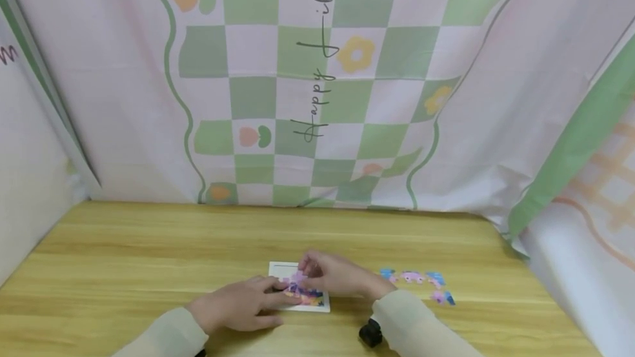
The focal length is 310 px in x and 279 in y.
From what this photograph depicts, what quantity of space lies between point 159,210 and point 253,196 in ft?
0.764

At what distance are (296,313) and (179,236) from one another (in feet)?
1.014

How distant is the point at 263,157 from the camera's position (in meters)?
0.647

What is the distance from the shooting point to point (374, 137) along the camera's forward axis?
620 mm

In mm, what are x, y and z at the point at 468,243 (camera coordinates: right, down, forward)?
(325, 158, 724)

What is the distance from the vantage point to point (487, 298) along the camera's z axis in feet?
1.976

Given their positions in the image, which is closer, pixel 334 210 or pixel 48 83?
pixel 48 83

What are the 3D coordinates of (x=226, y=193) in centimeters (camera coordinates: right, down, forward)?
(-21.7, 4.1, 71.5)

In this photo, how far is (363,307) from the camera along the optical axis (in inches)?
21.74

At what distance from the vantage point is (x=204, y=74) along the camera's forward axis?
0.516 metres

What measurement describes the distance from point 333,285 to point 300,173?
0.896 ft

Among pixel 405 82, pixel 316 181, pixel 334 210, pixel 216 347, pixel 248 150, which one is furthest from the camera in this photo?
pixel 334 210

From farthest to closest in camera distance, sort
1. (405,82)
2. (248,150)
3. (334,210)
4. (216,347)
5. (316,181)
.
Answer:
1. (334,210)
2. (316,181)
3. (248,150)
4. (405,82)
5. (216,347)

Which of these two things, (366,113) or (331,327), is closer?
(331,327)

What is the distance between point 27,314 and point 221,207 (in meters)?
0.422

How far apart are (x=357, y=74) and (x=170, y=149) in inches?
15.78

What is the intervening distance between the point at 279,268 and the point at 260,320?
0.448 ft

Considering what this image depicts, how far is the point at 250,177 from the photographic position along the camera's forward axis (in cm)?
68.1

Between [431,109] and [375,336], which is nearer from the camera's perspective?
[375,336]

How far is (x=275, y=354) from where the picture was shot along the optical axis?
0.448 meters

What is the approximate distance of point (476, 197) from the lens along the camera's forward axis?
0.766 m

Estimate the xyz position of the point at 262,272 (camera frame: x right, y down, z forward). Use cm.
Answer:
(-10.7, 20.2, 57.8)

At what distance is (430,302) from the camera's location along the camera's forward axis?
0.577 metres
